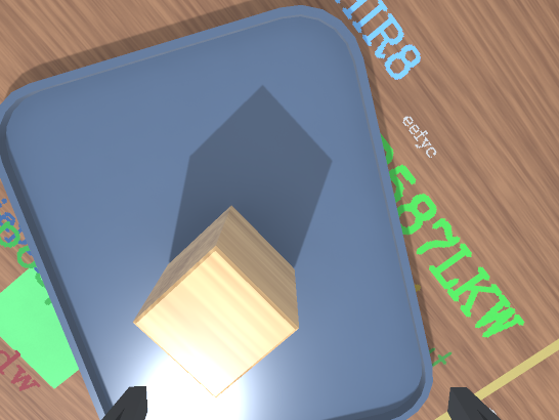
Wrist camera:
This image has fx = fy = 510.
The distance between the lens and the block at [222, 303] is nine inches.
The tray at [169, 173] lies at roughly eleven inches from the camera.
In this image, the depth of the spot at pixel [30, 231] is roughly eleven inches.
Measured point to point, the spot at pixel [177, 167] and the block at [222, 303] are four inches apart.
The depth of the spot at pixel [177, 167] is eleven inches.
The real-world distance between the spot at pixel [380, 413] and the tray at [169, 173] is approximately eight inches.
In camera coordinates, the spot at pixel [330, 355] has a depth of twelve inches.
